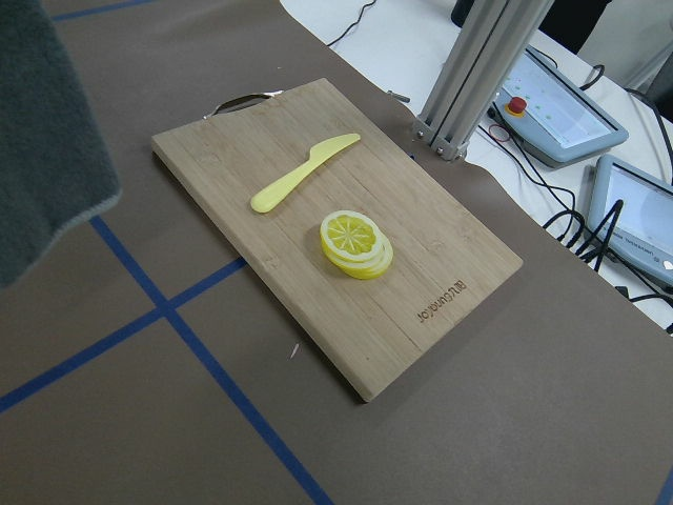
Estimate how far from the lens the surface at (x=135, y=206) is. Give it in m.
About 0.451 meters.
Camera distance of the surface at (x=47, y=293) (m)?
Estimated at 0.384 meters.
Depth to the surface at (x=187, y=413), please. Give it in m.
0.358 meters or so.
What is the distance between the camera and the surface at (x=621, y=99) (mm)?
Somewhere near 1034 millimeters.
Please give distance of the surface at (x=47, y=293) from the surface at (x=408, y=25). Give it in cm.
Best guess: 86.9 centimeters.
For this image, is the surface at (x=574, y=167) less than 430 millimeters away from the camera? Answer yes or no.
No.
